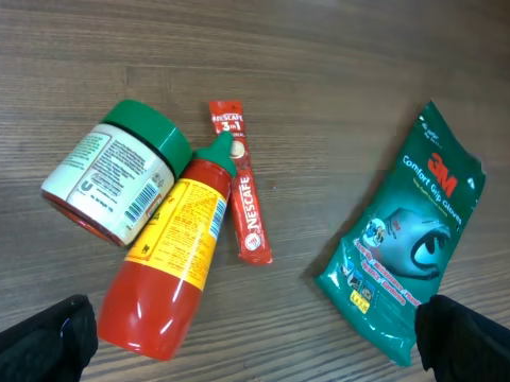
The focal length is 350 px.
> Which side of the red sachet near x=225, y=109, left or right from the camera's view, can a gripper come in from sideways with no risk of bumping the green lid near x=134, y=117?
right
> If the green lid is handed over to where the red sachet near x=225, y=109 sits, which way does it travel in the image, right or left?
right
> Which image half, right or left, should the arm drop a lid in so it shares a side with the red sauce bottle near x=150, y=304?
left
> Does the red sachet near x=225, y=109 fail to be nearer the lens than the red sauce bottle near x=150, y=304?
yes
> If the camera faces along -z, as in OpenGL, which would have the larger z coordinate, the red sauce bottle near x=150, y=304 or the red sachet near x=225, y=109?
the red sauce bottle
